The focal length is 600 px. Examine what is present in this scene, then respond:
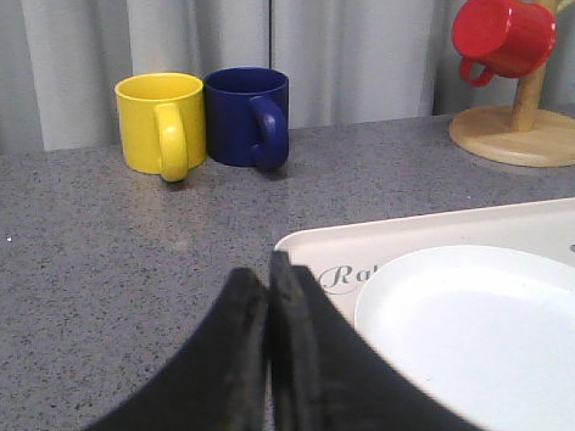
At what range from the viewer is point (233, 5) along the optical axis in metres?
0.619

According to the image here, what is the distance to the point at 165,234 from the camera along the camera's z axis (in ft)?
1.665

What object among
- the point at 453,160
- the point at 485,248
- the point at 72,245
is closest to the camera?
the point at 485,248

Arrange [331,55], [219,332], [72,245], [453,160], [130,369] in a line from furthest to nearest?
[331,55] > [453,160] > [72,245] > [130,369] > [219,332]

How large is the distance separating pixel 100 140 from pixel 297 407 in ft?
2.072

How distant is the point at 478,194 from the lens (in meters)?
0.564

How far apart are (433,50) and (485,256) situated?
33.0 cm

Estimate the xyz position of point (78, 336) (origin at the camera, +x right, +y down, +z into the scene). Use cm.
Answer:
(-13.9, 8.0, 40.1)

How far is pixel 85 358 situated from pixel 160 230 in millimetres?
152

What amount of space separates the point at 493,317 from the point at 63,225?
1.162 ft

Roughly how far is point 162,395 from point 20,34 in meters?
0.633

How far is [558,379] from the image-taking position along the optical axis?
0.367 meters

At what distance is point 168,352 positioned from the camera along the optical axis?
387mm

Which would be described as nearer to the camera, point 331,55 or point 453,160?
point 453,160

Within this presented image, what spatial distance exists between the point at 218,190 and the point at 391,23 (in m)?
0.281

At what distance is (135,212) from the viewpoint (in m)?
0.539

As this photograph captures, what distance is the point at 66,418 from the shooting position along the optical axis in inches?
13.54

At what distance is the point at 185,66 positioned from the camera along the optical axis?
2.136 ft

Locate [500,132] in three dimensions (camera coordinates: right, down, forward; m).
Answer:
(0.234, -0.092, 0.663)

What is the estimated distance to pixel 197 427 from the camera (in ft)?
0.221

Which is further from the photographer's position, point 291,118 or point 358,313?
point 291,118

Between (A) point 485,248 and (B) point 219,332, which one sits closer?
(B) point 219,332

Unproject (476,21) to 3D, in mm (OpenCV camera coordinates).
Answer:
(178, -183, 560)
